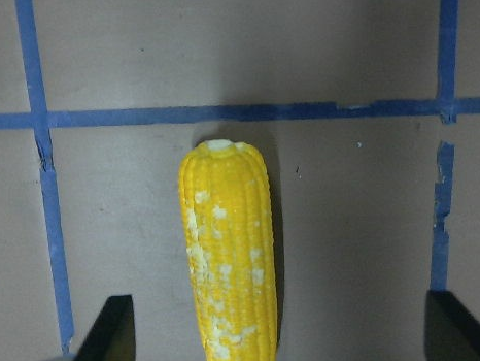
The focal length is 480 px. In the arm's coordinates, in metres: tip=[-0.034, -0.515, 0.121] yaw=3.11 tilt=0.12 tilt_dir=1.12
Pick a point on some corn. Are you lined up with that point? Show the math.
Corn: pixel (223, 177)
Going straight down, the gripper lands at: (270, 199)
Gap right in the image ≈ -0.024 m
Gap up in the image ≈ 0.015 m
Image right, in the arm's axes = (cos(yaw), sin(yaw)) = (cos(3.11), sin(3.11)) = (-1.000, 0.032)
Image up, in the arm's axes = (-sin(yaw), cos(yaw)) = (-0.032, -1.000)
Move = gap right × image right + gap up × image up = -0.024 × (-1.000, 0.032) + 0.015 × (-0.032, -1.000) = (0.024, -0.016) m
New position = tip + move = (-0.034, -0.515) + (0.024, -0.016) = (-0.010, -0.531) m
Length of the move = √(0.024² + (-0.016)²) = 0.029 m
Lined up (within 0.02 m)? 0.029 ≥ 0.02, so no
